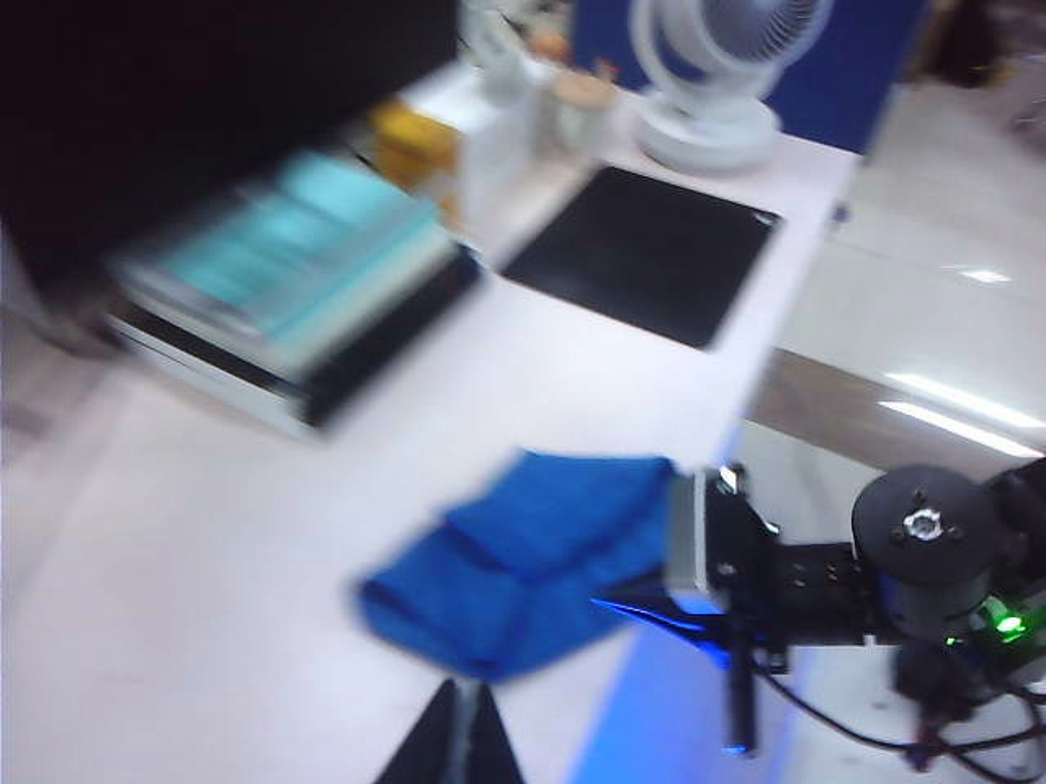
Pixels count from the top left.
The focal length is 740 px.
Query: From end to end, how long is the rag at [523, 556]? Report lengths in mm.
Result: roughly 257 mm
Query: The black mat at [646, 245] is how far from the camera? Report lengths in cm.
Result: roughly 91.6 cm
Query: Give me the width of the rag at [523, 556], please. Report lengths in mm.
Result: roughly 139 mm
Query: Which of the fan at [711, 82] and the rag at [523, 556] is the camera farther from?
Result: the fan
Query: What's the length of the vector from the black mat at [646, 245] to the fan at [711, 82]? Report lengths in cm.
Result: roughly 27.1 cm
